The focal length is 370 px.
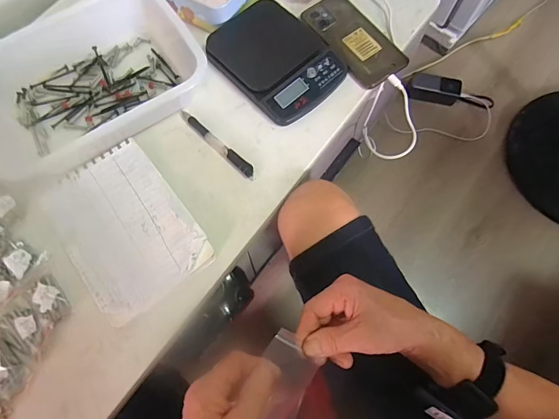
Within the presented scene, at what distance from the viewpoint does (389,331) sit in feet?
1.124

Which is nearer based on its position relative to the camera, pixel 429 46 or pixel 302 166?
pixel 302 166

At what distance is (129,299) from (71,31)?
0.382 meters

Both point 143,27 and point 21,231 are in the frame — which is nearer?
point 21,231

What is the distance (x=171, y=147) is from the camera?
488 mm

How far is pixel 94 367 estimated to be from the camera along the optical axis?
40.5cm

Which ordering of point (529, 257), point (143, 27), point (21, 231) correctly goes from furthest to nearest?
point (529, 257), point (143, 27), point (21, 231)

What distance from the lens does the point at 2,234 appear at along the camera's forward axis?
44.2 centimetres

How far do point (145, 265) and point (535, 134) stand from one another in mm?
1038

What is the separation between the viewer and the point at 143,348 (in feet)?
1.361

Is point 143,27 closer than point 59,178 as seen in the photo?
No

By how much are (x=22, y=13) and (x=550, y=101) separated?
120.5cm

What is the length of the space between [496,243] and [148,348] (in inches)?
31.82

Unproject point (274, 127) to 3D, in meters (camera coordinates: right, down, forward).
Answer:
(-0.008, -0.114, 0.509)

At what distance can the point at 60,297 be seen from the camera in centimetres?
42.3

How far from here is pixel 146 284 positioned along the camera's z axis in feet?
1.415

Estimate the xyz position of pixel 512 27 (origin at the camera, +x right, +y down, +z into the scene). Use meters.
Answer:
(0.683, -0.540, 1.112)

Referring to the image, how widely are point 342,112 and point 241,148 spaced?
5.89 inches

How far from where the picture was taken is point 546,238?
2.922 feet

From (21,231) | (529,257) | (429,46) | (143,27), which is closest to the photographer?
(21,231)

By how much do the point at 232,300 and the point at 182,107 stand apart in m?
0.325

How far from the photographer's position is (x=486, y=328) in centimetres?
82.9

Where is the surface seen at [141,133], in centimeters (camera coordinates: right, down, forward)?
(-18.7, -10.2, 48.8)
